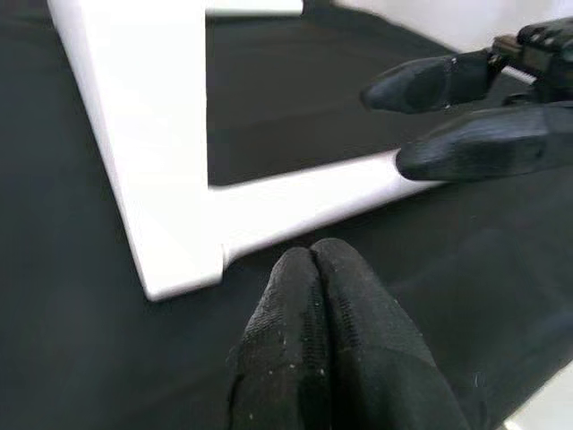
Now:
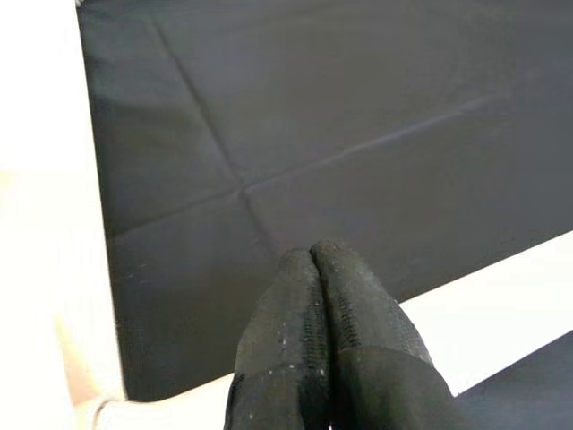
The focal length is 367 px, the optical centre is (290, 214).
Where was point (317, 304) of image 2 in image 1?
on the gripper
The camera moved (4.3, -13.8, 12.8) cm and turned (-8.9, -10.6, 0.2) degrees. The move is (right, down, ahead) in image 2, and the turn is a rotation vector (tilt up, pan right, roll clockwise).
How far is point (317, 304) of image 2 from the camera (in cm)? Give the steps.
Match in image 1: it moves with the camera, so can't triangulate
Estimated depth ≈ 7.0 cm
